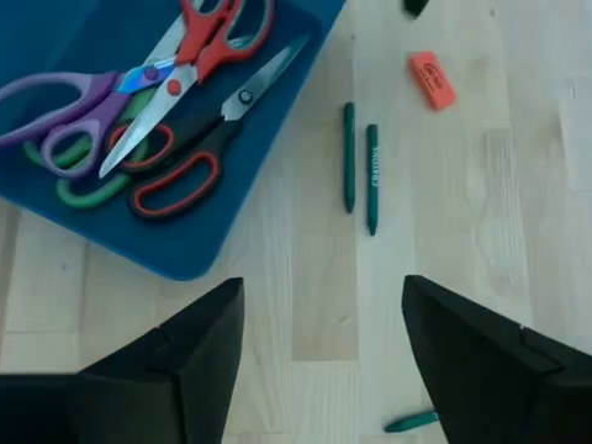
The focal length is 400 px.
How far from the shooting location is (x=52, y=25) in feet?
0.89

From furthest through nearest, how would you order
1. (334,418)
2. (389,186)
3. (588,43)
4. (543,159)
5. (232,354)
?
(588,43), (543,159), (389,186), (334,418), (232,354)

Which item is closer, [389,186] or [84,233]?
[84,233]

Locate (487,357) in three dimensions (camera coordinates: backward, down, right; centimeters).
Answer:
(-7.0, 2.3, 3.3)

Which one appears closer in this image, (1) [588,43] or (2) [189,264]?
(2) [189,264]

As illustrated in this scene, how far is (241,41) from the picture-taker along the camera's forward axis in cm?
30.7

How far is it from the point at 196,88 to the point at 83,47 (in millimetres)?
89

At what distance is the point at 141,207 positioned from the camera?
265 millimetres

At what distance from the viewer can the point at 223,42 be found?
0.30 metres

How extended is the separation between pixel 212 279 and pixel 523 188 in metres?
0.26

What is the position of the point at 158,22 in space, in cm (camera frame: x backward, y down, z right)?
(-30.6, -15.4, -10.7)

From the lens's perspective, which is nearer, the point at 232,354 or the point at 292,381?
the point at 232,354

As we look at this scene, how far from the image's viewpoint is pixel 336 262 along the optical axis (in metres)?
0.29

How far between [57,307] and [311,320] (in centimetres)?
16.9

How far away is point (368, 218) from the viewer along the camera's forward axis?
0.30 metres

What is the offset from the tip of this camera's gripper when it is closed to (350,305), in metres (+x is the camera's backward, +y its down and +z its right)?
(-0.179, 0.040, 0.031)

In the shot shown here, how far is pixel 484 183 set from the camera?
12.86 inches

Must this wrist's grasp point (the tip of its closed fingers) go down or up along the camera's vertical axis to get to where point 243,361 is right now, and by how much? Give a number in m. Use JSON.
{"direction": "down", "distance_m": 0.075}

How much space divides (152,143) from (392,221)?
0.605 feet

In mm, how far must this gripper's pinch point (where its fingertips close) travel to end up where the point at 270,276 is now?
176

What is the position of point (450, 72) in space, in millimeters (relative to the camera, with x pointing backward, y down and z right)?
(-343, -127, 131)

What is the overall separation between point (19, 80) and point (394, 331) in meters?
0.30

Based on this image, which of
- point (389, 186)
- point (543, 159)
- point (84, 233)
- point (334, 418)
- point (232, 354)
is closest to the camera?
point (232, 354)

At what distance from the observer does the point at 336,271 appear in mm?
291

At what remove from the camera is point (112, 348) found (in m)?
0.26

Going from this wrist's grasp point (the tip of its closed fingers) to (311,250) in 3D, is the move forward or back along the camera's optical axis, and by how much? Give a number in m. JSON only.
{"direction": "forward", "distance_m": 0.182}
